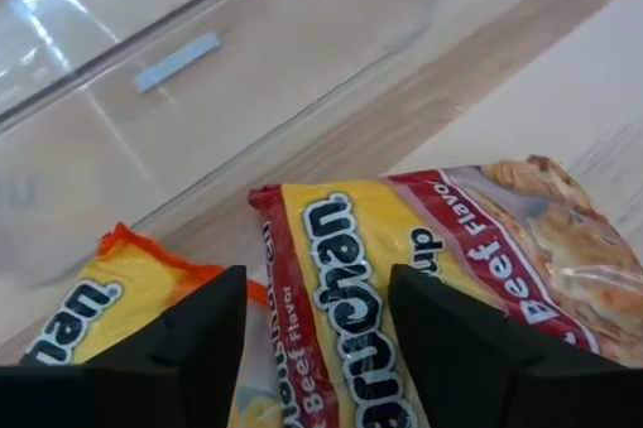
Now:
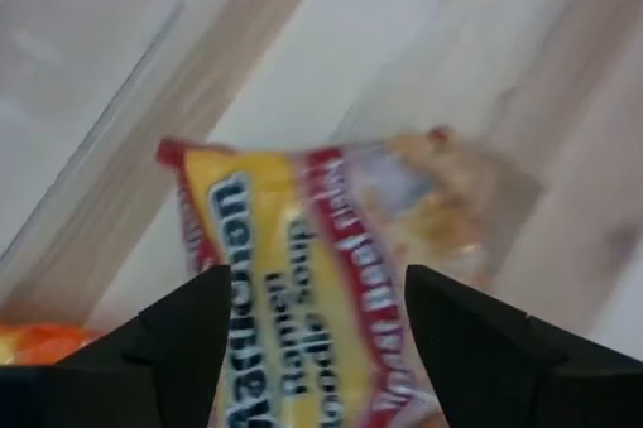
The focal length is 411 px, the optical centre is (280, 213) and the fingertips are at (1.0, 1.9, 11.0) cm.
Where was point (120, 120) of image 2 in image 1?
[342, 99]
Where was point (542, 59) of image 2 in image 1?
out of view
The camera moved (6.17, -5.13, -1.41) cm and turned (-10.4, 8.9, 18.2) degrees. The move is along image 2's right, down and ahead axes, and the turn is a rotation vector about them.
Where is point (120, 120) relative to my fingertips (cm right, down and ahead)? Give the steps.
In image 1: (342, 99)
Lens distortion: small
With the camera's turn undone = (342, 99) rotated by (10.4, -8.9, -18.2) degrees = (227, 11)
Parallax in y = 11 - 120 = -109 px
Pixels from centre = 11 - 213 = -202 px
Depth = (focal length * move down - pixels from centre * move ahead) / parallax = (411 * (-5.13) - (-202) * (-1.41)) / (-109) = (-2108.43 - 284.82) / (-109) = -2393.25 / (-109) = 22.0 cm
Right of the camera = (x - centre x) * depth / focal length = (120 - 280) * 22.0 / 411 = -8.6 cm
Down from the camera = (y - centre y) * depth / focal length = (120 - 213) * 22.0 / 411 = -5.0 cm
From the fingertips = (right, down, depth) - fingertips = (-8.6, -5.0, 22.0) - (1.0, 1.9, 11.0) = (-9.6, -6.9, 11.0) cm
Between the fingers? no
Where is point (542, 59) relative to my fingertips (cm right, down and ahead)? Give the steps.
In image 1: out of view, so can't triangulate
Depth ~ 23.0 cm
Right of the camera ~ 14.9 cm
Down from the camera ~ -8.8 cm
From the fingertips = (right, down, depth) - fingertips = (14.9, -8.8, 23.0) - (1.0, 1.9, 11.0) = (13.9, -10.7, 12.0) cm
Between the fingers? no
